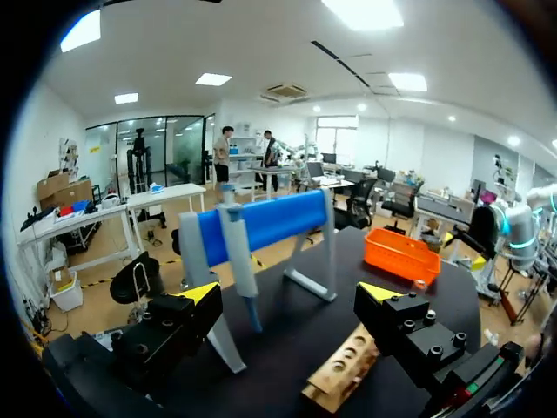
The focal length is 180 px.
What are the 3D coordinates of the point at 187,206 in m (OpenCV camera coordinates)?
(-2.060, -0.232, 3.410)

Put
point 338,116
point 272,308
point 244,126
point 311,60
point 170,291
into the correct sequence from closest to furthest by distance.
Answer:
point 272,308 < point 170,291 < point 311,60 < point 244,126 < point 338,116

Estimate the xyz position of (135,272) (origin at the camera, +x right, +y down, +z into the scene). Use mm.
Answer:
(-833, 295, 723)

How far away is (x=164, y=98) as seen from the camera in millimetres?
3128

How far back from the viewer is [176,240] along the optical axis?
1064mm

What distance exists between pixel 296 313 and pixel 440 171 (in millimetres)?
5282

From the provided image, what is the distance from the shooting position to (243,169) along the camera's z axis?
4.629 metres

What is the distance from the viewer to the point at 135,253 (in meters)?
1.230

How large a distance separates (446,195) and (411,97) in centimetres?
206.3

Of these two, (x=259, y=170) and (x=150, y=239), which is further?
(x=259, y=170)

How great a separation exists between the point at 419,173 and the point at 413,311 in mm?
5381

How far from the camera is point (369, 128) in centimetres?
467.1

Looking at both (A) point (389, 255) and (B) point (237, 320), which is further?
(A) point (389, 255)

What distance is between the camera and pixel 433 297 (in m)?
0.399

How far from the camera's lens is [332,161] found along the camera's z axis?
5.760 m

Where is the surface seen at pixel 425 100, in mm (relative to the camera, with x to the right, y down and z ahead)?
(2659, -2277, 2276)

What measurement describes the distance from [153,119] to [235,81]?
114.58 inches

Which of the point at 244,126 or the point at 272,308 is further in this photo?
the point at 244,126

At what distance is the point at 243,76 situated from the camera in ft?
8.766

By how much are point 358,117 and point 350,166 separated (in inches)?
64.27

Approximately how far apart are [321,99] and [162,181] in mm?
4965

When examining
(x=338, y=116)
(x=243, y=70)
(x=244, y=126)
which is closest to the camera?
(x=243, y=70)

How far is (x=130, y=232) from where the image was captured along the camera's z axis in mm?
1213
